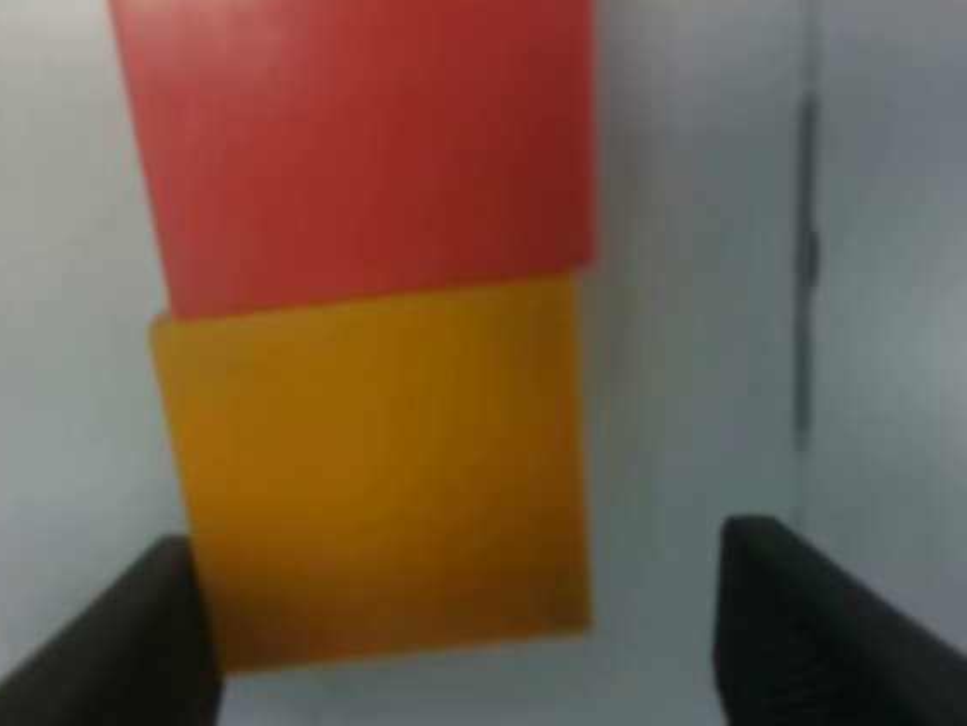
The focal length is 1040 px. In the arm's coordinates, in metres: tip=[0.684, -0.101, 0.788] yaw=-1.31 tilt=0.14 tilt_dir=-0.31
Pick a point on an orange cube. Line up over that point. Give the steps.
Orange cube: pixel (384, 469)
Going straight down, the gripper lands at: (443, 575)
Error right in the image ≈ -0.008 m
Error up in the image ≈ 0.021 m
Image right, in the arm's axes = (cos(yaw), sin(yaw)) = (cos(-1.31), sin(-1.31)) = (0.258, -0.966)
Image up, in the arm's axes = (-sin(yaw), cos(yaw)) = (0.966, 0.258)
Move = error right · image right + error up · image up = -0.008 · (0.258, -0.966) + 0.021 · (0.966, 0.258) = (0.018, 0.013) m
Goal = tip + move = (0.684, -0.101) + (0.018, 0.013) = (0.702, -0.088) m
Distance to move = √(0.018² + 0.013²) = 0.022 m
Lined up before moving (within 0.02 m)? 0.022 ≥ 0.02, so no
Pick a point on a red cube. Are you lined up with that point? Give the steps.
Red cube: pixel (350, 91)
Going straight down, the gripper lands at: (443, 575)
Error right in the image ≈ -0.011 m
Error up in the image ≈ 0.056 m
Image right, in the arm's axes = (cos(yaw), sin(yaw)) = (cos(-1.31), sin(-1.31)) = (0.258, -0.966)
Image up, in the arm's axes = (-sin(yaw), cos(yaw)) = (0.966, 0.258)
Move = error right · image right + error up · image up = -0.011 · (0.258, -0.966) + 0.056 · (0.966, 0.258) = (0.051, 0.025) m
Goal = tip + move = (0.684, -0.101) + (0.051, 0.025) = (0.735, -0.076) m
Distance to move = √(0.051² + 0.025²) = 0.057 m
Lined up (within 0.02 m)? 0.057 ≥ 0.02, so no
